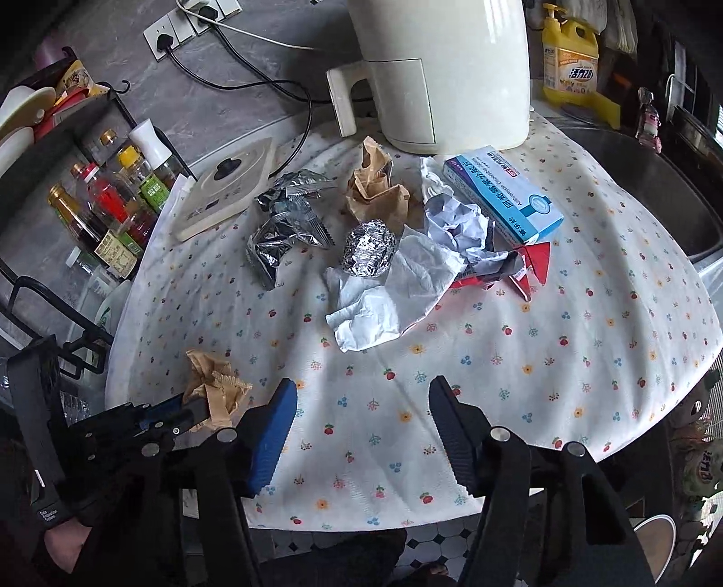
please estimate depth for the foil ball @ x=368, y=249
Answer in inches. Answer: ~7.8in
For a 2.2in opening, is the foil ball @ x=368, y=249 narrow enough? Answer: Yes
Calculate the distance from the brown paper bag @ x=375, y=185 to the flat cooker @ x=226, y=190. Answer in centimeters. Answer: ~25.8cm
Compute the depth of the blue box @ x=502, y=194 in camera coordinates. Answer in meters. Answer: ~0.202m
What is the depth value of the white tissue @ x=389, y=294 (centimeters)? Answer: ~21.4cm
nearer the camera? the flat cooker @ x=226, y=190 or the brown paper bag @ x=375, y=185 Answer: The brown paper bag
